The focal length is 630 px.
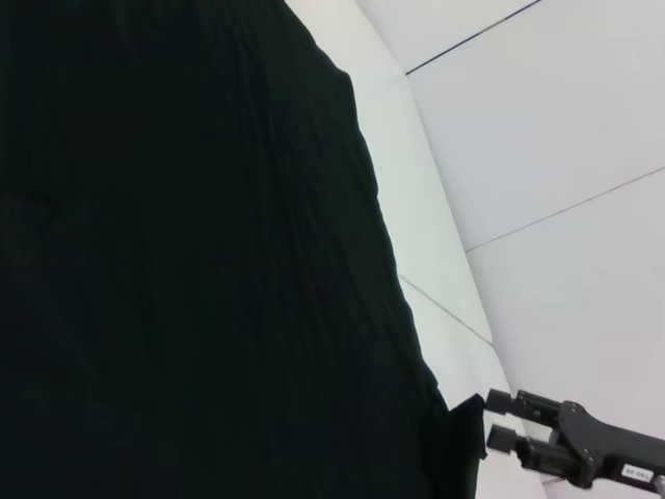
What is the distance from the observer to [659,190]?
0.93 metres

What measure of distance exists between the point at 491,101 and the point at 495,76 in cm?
4.7

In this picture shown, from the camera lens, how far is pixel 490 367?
881mm

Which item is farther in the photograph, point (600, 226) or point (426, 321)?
point (600, 226)

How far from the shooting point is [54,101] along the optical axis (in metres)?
0.30

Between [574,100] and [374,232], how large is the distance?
1.877 ft

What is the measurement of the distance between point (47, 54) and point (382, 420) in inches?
13.18

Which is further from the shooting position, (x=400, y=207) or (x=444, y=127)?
(x=444, y=127)

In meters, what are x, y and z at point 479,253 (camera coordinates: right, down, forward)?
(0.251, -0.001, 1.036)

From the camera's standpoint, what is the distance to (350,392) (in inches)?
17.92

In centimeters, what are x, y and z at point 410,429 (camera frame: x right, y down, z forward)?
(7.0, 14.5, 52.1)

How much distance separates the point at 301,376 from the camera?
40.5 cm

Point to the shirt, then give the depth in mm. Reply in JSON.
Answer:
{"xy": [186, 260], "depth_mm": 345}

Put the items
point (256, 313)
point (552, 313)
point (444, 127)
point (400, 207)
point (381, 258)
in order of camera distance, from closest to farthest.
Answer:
point (256, 313), point (381, 258), point (400, 207), point (552, 313), point (444, 127)

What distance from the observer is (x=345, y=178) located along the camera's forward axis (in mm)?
634

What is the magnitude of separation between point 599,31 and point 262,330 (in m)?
0.91

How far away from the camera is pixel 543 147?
1035 mm

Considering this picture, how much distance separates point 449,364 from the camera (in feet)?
2.34
